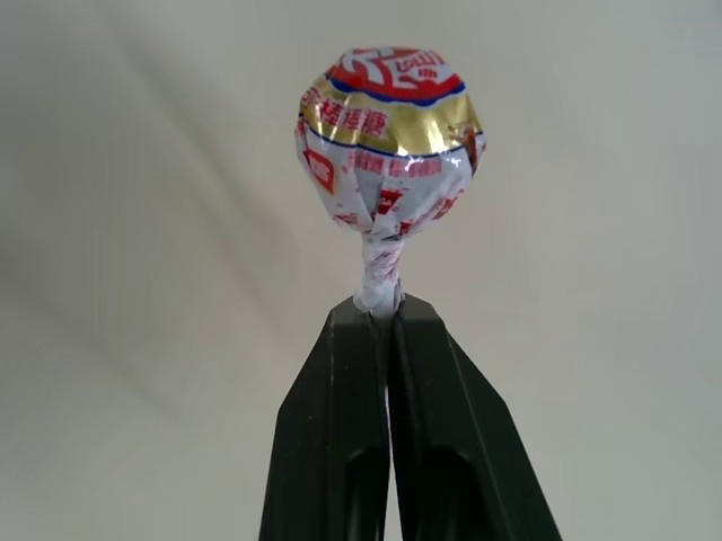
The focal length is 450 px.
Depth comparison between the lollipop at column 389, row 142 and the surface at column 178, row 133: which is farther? It would be the surface at column 178, row 133.
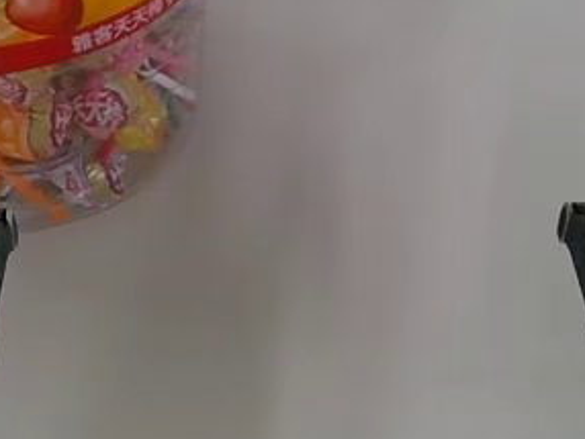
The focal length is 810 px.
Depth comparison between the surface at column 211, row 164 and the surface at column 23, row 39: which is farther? It would be the surface at column 211, row 164.
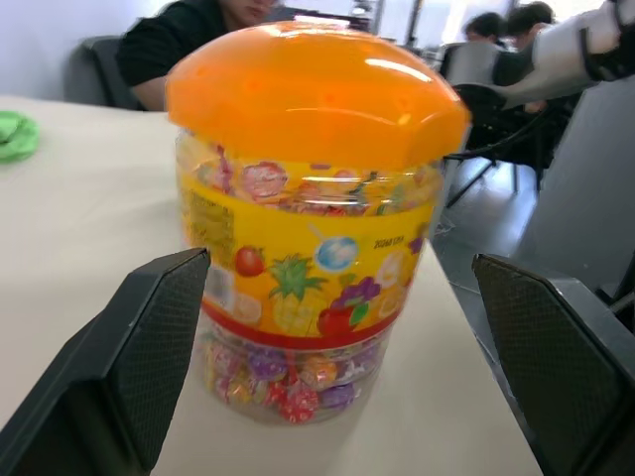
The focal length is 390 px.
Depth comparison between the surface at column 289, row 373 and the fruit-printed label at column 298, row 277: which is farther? It would be the surface at column 289, row 373.
